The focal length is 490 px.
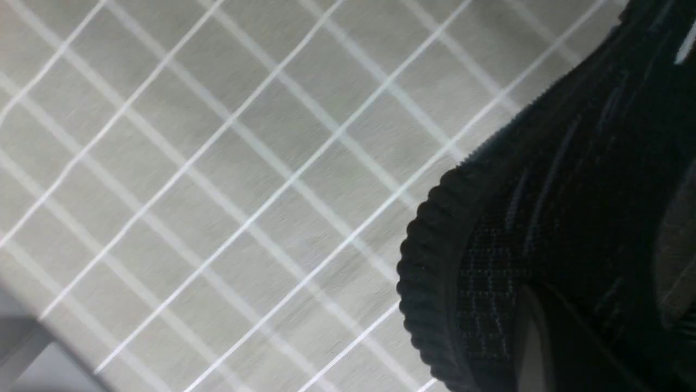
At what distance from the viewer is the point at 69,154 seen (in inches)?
11.84

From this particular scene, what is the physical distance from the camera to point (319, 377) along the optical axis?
302 millimetres

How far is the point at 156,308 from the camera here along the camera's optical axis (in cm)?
30.5

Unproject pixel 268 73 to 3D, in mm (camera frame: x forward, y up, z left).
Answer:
(284, 76, 52)

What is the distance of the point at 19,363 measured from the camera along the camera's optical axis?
0.318 meters

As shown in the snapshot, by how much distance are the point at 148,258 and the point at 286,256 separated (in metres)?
0.085

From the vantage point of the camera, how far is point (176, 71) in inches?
11.39

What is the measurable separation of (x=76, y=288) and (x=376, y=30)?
0.787ft

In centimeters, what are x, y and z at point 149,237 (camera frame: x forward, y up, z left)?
(30.1, -2.0, 12.7)

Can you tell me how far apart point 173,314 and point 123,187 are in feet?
0.274

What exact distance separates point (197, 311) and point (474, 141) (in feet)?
0.637

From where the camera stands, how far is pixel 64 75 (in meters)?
0.297

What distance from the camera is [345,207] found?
11.34 inches

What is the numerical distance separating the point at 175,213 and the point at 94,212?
0.166ft

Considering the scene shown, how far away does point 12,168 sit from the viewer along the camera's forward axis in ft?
1.000

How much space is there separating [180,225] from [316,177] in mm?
88

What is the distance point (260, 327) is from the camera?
30.1 centimetres

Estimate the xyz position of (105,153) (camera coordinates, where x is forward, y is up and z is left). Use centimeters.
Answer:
(29.9, 3.1, 15.3)
